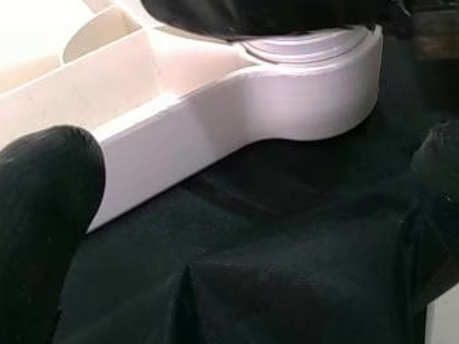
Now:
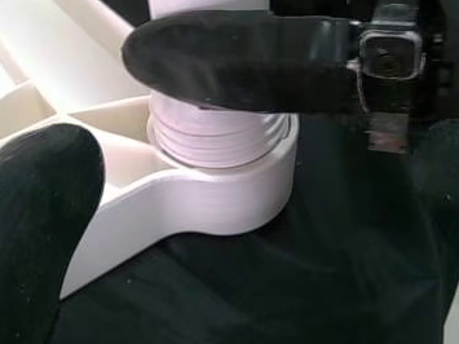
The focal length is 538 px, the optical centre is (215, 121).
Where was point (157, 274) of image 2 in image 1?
[241, 175]
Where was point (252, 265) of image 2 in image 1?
[335, 164]
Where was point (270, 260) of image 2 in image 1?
[354, 159]
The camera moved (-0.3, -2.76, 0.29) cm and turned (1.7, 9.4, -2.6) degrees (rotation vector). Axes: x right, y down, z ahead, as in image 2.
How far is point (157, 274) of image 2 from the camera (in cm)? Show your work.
In image 1: (241, 175)
Lens distortion: small
Without the rotation = (241, 175) rotated by (-1.7, -9.4, 2.6) degrees = (150, 191)
Parallax in y = 191 - 274 = -83 px
Pixels from centre = 191 - 121 = 70 px
Depth = (focal length * move down - pixels from centre * move ahead) / parallax = (538 * (-2.76) - 70 * 0.29) / (-83) = (-1484.88 - 20.3) / (-83) = -1505.18 / (-83) = 18.1 cm
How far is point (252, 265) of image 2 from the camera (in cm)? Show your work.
In image 1: (335, 164)
Lens distortion: small
Without the rotation = (335, 164) rotated by (-1.7, -9.4, 2.6) degrees = (243, 182)
Parallax in y = 182 - 265 = -83 px
Pixels from centre = 182 - 121 = 61 px
Depth = (focal length * move down - pixels from centre * move ahead) / parallax = (538 * (-2.76) - 61 * 0.29) / (-83) = (-1484.88 - 17.69) / (-83) = -1502.57 / (-83) = 18.1 cm
